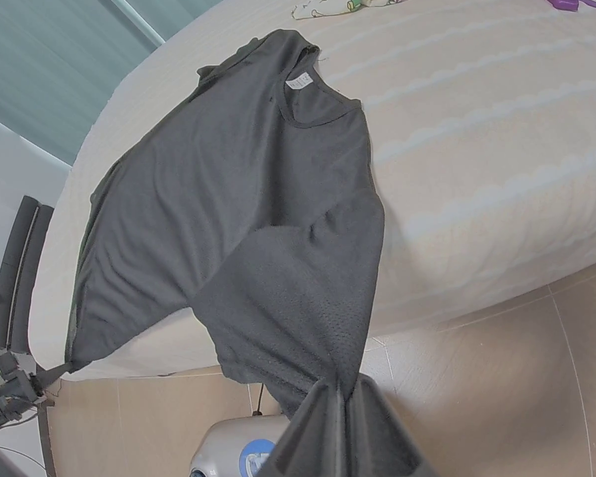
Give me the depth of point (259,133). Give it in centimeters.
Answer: 29.8cm
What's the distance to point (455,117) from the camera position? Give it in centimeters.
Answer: 19.6cm
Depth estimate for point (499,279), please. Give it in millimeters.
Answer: 190mm
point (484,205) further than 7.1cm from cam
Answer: yes
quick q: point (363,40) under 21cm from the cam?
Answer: no
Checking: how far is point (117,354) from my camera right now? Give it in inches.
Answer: 14.1in
